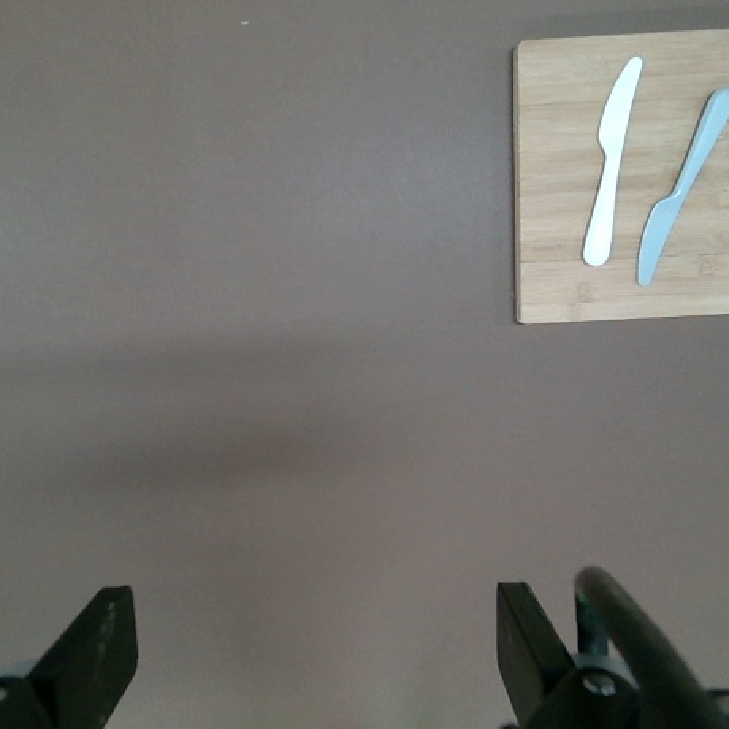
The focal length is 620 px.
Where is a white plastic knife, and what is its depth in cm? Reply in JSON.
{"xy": [614, 122], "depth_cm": 51.5}
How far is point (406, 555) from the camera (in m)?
0.60
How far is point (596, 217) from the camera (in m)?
0.53
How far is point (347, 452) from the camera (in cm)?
58.4
